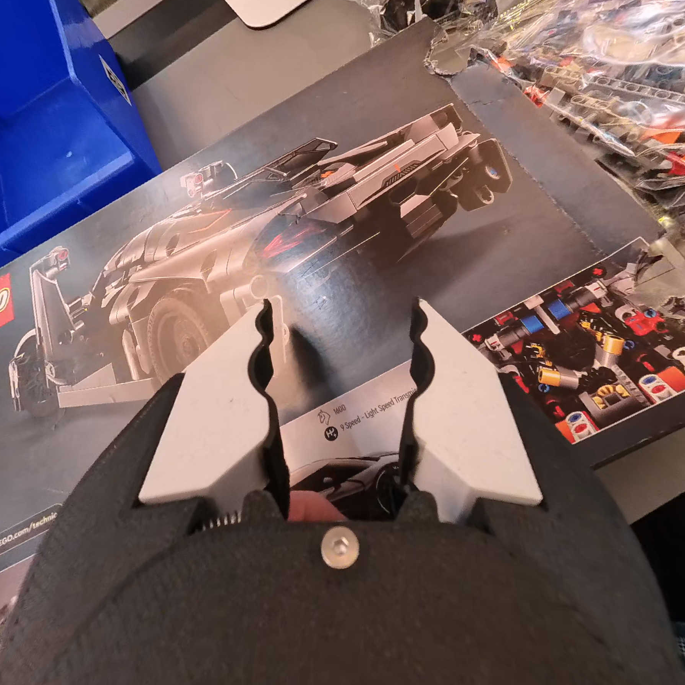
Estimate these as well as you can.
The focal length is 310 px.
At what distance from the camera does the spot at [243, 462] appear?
~6.7 cm.
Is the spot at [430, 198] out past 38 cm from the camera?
No.
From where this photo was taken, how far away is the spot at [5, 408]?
~18.6 cm.
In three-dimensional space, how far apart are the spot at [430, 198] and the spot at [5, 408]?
~27.7 cm.
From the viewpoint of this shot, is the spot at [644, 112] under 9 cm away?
No.
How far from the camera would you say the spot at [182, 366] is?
~17.1 cm.
